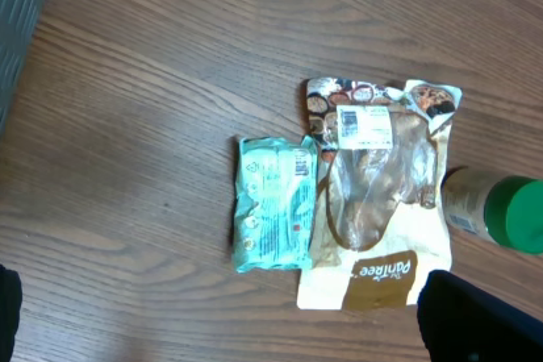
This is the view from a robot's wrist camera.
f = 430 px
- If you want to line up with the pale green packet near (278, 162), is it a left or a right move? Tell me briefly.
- Right, that's it.
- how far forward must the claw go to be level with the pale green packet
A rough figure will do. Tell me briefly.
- The pale green packet: 26 cm.
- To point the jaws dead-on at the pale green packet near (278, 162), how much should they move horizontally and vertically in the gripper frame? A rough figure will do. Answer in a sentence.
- Go 5 cm right and 12 cm down.
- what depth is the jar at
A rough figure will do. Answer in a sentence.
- The camera is 36 cm from the jar.
